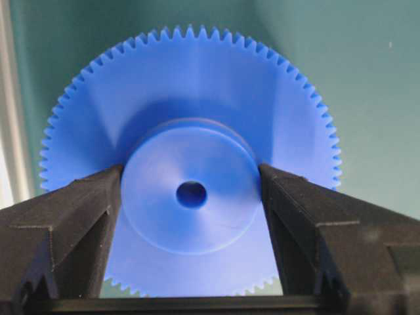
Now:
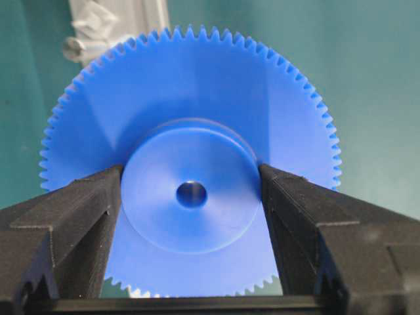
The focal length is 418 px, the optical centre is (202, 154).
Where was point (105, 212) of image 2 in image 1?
on the gripper
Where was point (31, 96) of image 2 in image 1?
out of view
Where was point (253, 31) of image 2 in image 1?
out of view
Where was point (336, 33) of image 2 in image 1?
out of view
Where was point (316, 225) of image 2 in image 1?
on the gripper
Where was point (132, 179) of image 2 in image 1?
moved
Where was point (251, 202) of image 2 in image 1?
moved
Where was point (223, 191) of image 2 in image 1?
moved
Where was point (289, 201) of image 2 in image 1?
on the gripper
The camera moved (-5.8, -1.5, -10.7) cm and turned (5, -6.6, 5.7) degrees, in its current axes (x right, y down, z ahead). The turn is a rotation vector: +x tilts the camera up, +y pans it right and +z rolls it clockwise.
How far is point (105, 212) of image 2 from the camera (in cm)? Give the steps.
In image 1: it moves with the camera, so can't triangulate
Depth by eye: about 14.5 cm
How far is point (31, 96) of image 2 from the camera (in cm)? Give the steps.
In image 1: out of view, so can't triangulate
Depth by eye: about 31.5 cm
